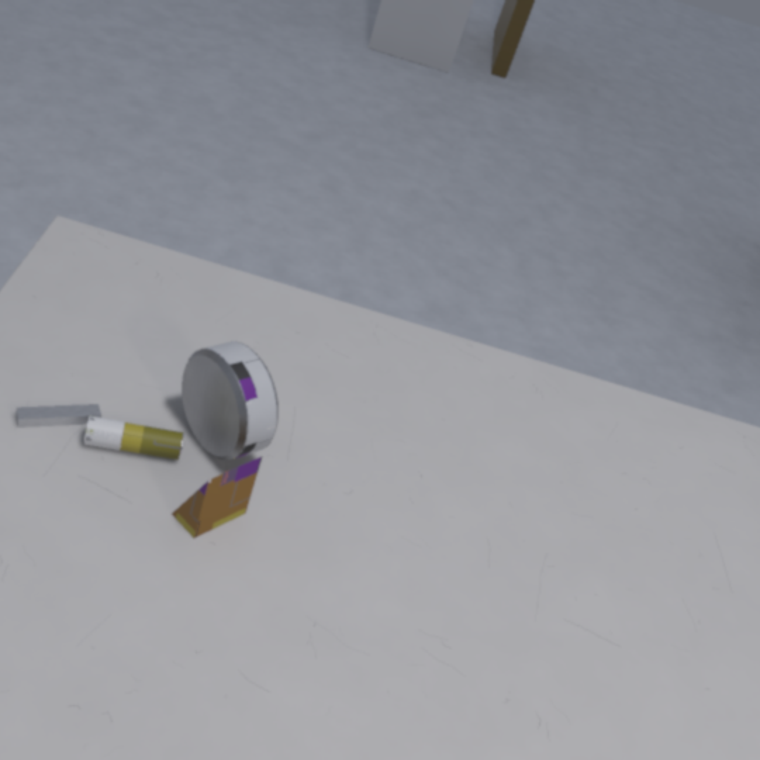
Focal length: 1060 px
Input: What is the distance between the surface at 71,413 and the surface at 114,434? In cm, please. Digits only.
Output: 4
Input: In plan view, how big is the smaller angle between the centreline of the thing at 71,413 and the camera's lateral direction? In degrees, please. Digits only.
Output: 22
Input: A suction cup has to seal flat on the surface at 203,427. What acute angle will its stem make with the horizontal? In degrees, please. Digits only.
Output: 0
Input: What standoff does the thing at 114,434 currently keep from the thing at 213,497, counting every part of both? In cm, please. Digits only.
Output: 4
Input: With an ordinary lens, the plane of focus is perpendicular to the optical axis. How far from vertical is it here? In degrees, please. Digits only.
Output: 36
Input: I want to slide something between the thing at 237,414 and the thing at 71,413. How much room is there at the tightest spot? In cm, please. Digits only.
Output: 6
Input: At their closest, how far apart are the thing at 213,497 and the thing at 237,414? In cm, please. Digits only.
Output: 2
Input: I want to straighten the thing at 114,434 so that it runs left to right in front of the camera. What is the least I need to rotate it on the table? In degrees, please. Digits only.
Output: 3
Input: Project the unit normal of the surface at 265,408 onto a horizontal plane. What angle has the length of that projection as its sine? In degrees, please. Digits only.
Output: 59
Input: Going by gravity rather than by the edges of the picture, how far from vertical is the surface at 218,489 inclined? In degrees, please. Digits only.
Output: 0
